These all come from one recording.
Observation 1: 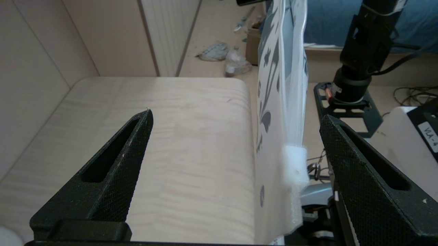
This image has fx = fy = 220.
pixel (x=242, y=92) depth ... 17.0 inches
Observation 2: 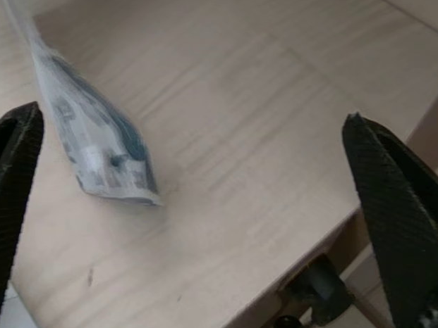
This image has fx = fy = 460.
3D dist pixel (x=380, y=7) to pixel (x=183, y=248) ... 10.1 inches
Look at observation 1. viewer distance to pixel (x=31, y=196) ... 11.7 inches
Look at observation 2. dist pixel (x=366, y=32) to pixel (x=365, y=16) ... 0.7 inches
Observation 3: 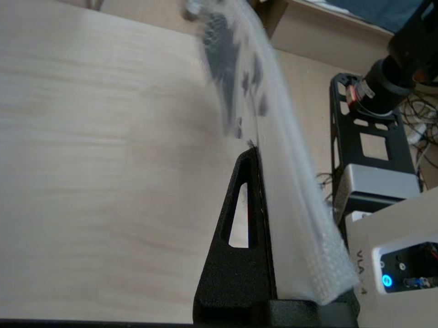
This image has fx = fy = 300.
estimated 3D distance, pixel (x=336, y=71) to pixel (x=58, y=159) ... 60.8 inches
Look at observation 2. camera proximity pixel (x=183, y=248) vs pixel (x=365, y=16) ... Pixel (x=183, y=248)
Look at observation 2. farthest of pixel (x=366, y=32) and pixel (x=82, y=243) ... Pixel (x=366, y=32)
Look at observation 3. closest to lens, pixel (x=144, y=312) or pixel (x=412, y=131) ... Pixel (x=144, y=312)
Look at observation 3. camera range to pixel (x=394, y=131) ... 22.2 inches
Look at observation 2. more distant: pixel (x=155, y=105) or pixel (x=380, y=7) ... Pixel (x=380, y=7)
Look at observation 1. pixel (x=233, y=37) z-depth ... 75.1 inches
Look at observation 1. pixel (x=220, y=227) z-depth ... 10.5 inches
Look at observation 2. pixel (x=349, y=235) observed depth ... 12.3 inches
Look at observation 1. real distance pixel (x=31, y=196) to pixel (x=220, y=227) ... 10.1 inches
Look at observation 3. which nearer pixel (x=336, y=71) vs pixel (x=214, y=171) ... Pixel (x=214, y=171)
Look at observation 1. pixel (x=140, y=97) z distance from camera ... 16.7 inches
